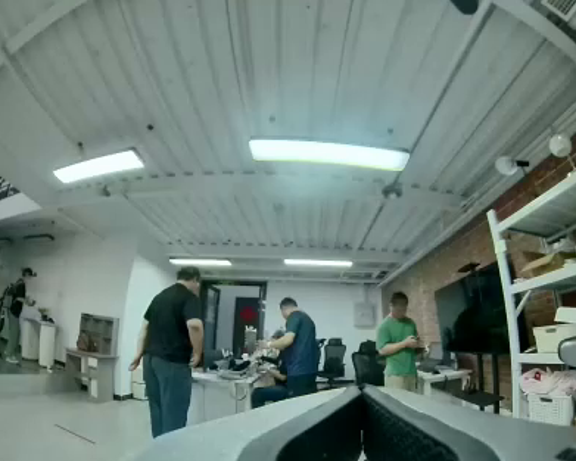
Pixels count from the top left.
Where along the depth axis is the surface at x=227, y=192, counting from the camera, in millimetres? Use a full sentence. The distance from the camera to the surface at x=227, y=192 is 2552 mm.
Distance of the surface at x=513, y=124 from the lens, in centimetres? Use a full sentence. Relative to the camera, the surface at x=513, y=124 sits at a depth of 130.6 cm.
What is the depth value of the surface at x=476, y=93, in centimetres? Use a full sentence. The depth of the surface at x=476, y=93 is 125.3 cm.
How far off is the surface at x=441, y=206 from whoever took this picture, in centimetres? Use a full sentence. The camera sees the surface at x=441, y=206 at a depth of 227.6 cm.
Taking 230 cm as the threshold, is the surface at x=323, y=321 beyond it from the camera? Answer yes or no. Yes
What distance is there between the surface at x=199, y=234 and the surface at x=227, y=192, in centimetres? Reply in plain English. Straight-line distance, the surface at x=199, y=234 to the surface at x=227, y=192: 189.8 cm.
